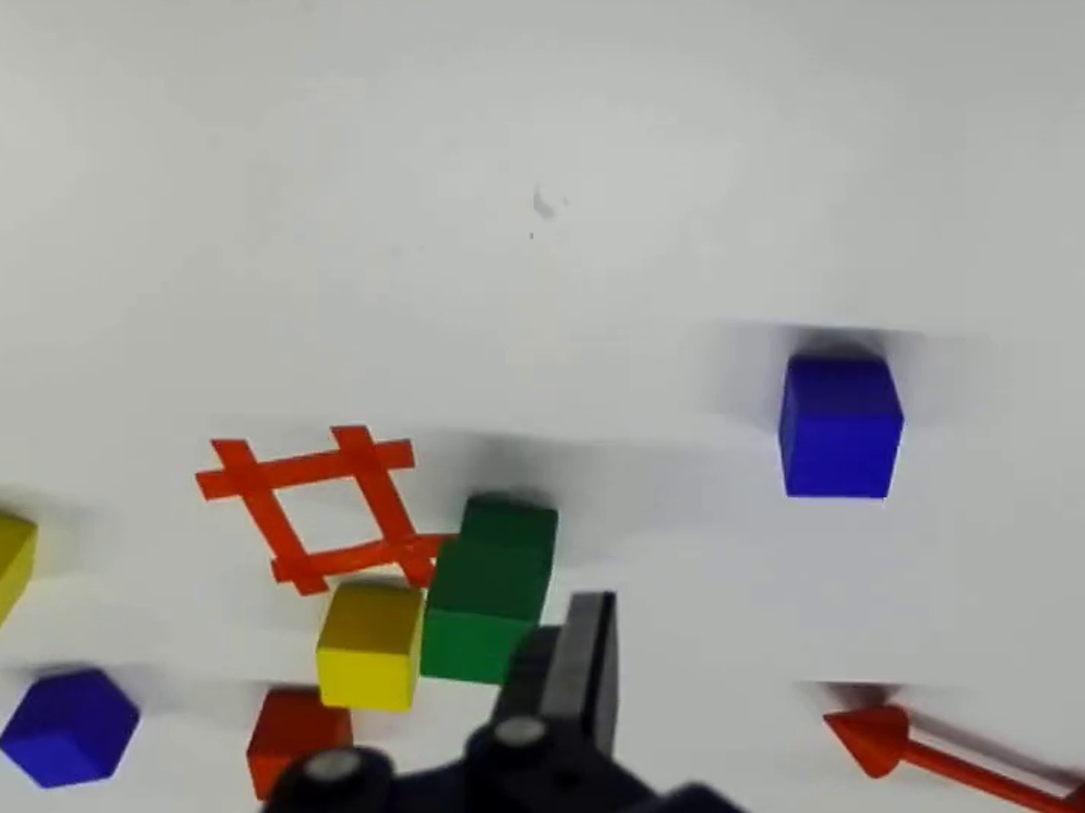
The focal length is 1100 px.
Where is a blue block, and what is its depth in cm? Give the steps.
Location: (77, 717)
Edges: (29, 689), (113, 770)
Span in pixels = sqrt((113 - 29)**2 + (770 - 689)**2) = 117 px
True span ~ 6.8 cm
Distance = focal length * true span / span in pixels = 1100 * 6.8 / 117 = 63.9 cm
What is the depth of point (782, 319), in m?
0.503
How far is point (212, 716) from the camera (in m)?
0.678
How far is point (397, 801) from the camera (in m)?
0.110
